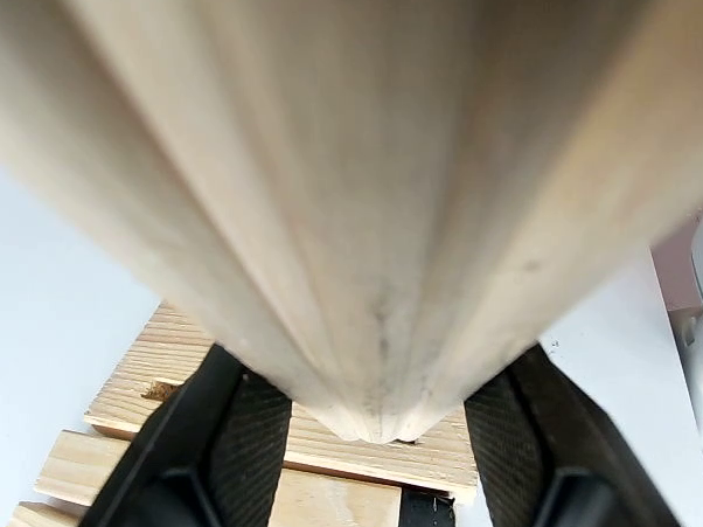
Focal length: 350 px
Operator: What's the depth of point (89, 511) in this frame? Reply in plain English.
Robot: About 1.9 inches.
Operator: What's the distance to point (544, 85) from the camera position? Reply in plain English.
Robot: Somewhere near 1.3 inches.
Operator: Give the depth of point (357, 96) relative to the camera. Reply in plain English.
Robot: Roughly 1.3 inches from the viewpoint.
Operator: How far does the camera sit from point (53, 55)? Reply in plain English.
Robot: 1.4 inches.
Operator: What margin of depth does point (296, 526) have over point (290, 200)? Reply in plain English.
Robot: Estimated 5.0 inches.
